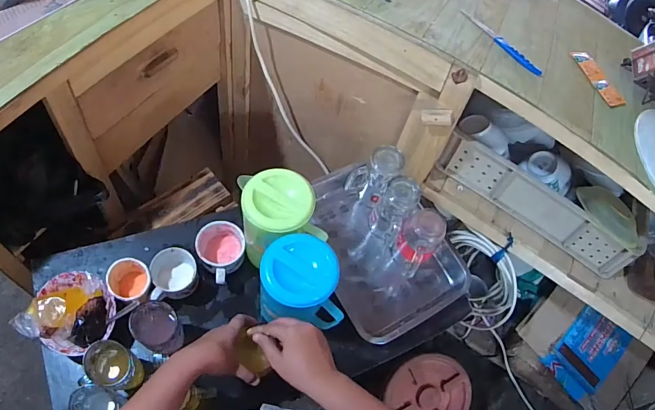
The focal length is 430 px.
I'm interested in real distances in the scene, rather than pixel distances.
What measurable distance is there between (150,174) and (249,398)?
2.241 ft

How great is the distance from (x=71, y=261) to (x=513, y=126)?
109.3 cm

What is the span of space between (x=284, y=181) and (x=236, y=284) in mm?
254

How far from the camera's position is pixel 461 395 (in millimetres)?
1175

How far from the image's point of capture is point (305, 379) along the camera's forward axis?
20.16 inches

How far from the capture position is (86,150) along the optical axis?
0.76 metres

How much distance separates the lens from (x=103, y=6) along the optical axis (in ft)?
2.21

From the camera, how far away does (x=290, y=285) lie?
1.954ft

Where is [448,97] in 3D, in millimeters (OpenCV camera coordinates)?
(237, -193, 778)

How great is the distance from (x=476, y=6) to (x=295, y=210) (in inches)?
24.17

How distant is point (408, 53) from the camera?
76.5cm

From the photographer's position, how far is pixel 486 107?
3.427 feet

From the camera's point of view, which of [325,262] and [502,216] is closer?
[325,262]

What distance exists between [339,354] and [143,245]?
0.43m

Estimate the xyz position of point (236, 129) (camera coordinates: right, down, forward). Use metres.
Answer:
(-0.282, -0.236, 1.297)

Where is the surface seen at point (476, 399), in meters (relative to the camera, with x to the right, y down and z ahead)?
(0.666, 0.832, 1.608)

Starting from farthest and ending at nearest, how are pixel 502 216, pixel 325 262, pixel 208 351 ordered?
pixel 502 216, pixel 325 262, pixel 208 351

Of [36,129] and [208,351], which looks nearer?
[208,351]

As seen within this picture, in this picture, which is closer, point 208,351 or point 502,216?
point 208,351

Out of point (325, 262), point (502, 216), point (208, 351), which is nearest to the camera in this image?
point (208, 351)

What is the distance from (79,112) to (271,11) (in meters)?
0.47

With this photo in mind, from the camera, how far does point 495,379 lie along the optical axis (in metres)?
1.59

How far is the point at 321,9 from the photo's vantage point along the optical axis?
785 millimetres
